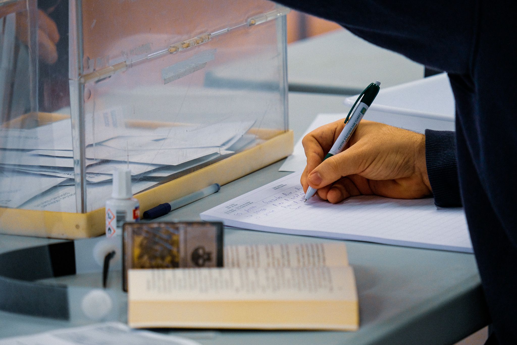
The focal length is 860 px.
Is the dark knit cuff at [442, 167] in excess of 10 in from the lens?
Yes
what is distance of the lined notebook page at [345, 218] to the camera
78.0 cm
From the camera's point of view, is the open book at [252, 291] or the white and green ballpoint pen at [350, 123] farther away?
The white and green ballpoint pen
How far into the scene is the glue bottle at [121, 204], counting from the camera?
69.6 cm
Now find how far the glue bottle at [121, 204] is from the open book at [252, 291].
15.4 cm
